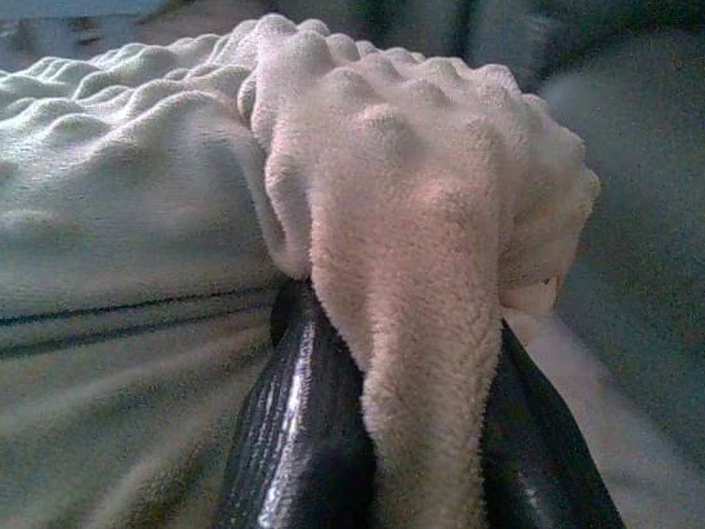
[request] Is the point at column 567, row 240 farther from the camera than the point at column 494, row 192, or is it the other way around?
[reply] the point at column 567, row 240
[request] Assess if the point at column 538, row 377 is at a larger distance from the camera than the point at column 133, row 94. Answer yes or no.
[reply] no
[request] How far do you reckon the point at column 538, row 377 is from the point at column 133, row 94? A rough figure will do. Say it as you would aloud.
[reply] one hundred three millimetres
